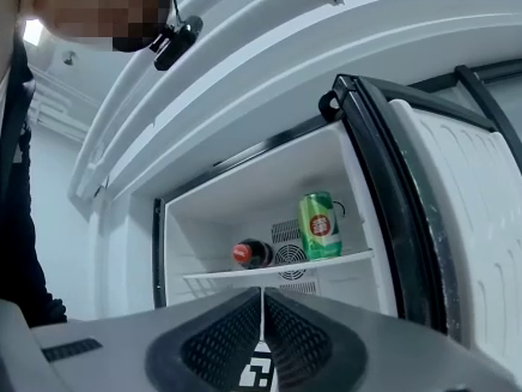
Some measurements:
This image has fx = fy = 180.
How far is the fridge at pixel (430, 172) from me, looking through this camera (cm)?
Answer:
Approximately 11.6 centimetres.
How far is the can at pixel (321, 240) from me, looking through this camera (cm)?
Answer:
Approximately 26.5 centimetres.
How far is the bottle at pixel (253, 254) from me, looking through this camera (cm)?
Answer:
Approximately 29.9 centimetres.
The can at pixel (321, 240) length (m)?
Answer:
Approximately 0.105 metres.
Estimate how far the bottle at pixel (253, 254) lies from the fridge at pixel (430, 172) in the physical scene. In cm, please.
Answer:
Approximately 26.6 centimetres.
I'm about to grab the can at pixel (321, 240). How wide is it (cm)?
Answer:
Approximately 5.9 centimetres.
